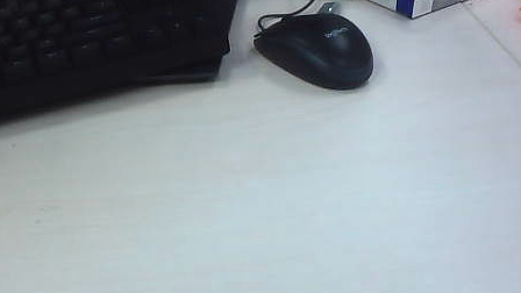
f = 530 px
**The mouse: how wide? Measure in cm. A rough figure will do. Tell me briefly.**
To fit around the mouse, the fingers should spread 6 centimeters.

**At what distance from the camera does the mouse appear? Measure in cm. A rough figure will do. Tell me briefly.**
The distance from the camera to the mouse is 39 centimeters.

